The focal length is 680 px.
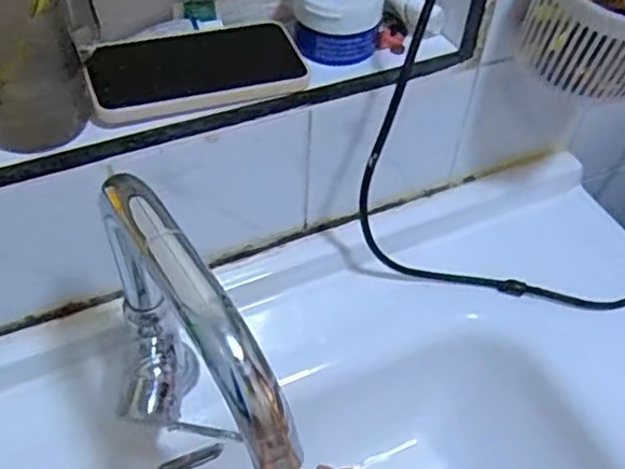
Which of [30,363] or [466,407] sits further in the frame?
[466,407]

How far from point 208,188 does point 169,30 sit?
12.2cm

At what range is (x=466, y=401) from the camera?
608 mm

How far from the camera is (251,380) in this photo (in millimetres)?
284

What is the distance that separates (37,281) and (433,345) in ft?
1.136

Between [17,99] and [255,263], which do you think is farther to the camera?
[255,263]

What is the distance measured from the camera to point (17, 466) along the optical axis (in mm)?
508

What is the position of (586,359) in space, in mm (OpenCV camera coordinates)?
(226, 103, 559)

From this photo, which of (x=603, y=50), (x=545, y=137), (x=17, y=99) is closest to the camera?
(x=17, y=99)

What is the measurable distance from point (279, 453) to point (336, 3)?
1.071 ft

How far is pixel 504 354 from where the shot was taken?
1.935 ft

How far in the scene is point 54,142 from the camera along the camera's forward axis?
0.446 meters

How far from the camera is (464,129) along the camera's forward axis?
0.608m

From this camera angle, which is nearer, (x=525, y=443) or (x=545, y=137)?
(x=525, y=443)

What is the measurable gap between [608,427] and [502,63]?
305 mm

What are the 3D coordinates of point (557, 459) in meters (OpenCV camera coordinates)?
(0.202, 0.186, 0.558)

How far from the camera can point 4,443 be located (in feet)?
1.653

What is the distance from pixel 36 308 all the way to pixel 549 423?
0.423m

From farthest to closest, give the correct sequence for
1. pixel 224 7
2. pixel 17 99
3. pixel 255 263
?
pixel 255 263 → pixel 224 7 → pixel 17 99

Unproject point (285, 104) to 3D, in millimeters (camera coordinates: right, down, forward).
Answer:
(-20, -95, 495)

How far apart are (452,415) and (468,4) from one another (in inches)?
13.87

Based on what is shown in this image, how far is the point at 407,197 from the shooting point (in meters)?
0.630

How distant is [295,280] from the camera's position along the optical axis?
2.012 ft
